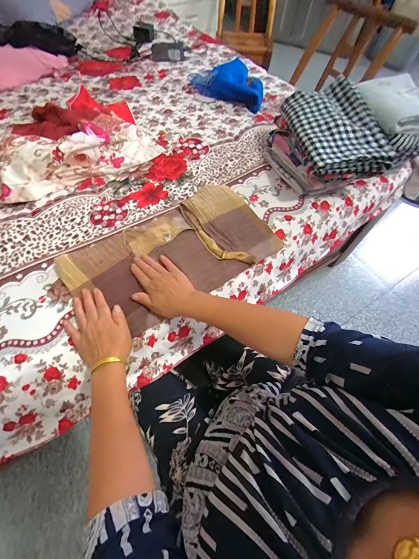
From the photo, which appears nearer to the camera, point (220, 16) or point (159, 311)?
point (159, 311)

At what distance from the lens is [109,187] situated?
609 millimetres

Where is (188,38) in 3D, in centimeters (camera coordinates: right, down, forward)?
(-9.0, -102.4, 104.6)

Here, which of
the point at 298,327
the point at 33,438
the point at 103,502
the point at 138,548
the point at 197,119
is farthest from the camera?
the point at 197,119

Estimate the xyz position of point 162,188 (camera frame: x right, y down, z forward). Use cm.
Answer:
(-11.6, -22.7, 61.4)

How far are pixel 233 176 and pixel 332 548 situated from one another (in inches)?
25.42

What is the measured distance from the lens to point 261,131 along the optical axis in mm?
731

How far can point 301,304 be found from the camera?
39.59 inches

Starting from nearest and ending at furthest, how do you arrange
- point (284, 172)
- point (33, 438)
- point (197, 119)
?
point (33, 438), point (284, 172), point (197, 119)

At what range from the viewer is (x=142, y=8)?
115.0 cm

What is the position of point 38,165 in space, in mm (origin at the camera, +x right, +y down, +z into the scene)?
(-383, -257, 553)

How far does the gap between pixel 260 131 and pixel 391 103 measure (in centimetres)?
31.6

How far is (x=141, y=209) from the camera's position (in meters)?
0.576

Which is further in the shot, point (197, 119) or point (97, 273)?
point (197, 119)

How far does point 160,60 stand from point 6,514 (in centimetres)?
155.3

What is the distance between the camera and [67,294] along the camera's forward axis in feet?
1.518

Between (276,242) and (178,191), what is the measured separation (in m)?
0.275

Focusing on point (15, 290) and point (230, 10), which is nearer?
point (15, 290)

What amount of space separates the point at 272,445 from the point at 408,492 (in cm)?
12.4

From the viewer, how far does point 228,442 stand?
1.293ft

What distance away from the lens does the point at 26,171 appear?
21.73 inches

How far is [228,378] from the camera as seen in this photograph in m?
0.489

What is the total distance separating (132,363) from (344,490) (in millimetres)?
364
